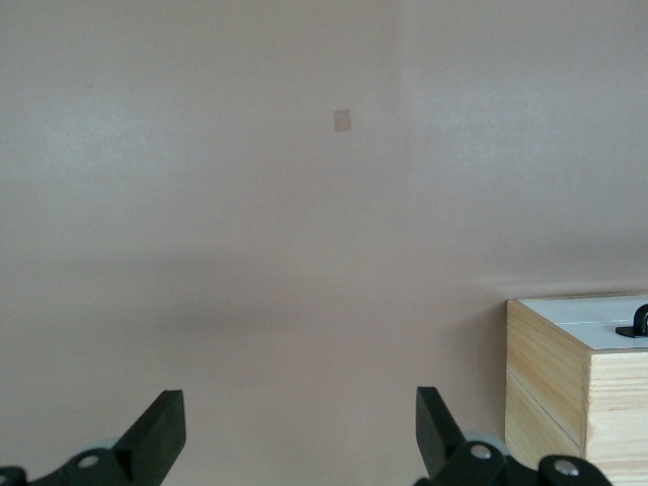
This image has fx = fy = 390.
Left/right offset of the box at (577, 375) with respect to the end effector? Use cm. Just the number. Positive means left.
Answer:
-28.8
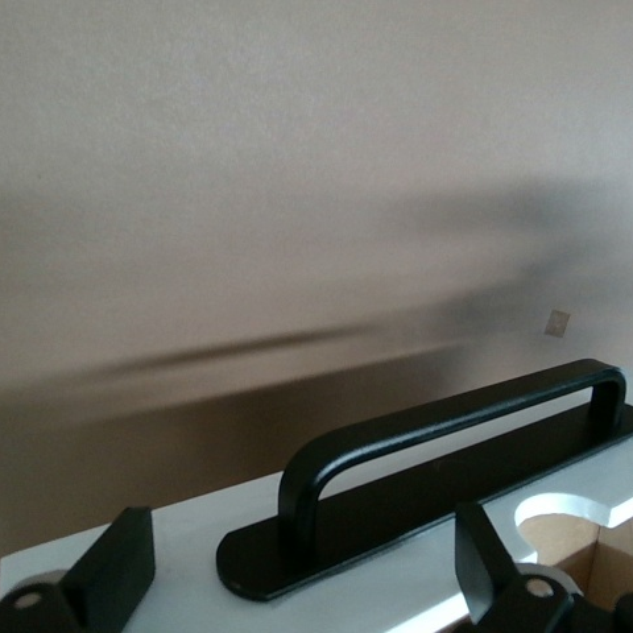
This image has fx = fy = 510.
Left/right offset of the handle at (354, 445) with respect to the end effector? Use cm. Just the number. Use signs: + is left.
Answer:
-1.5
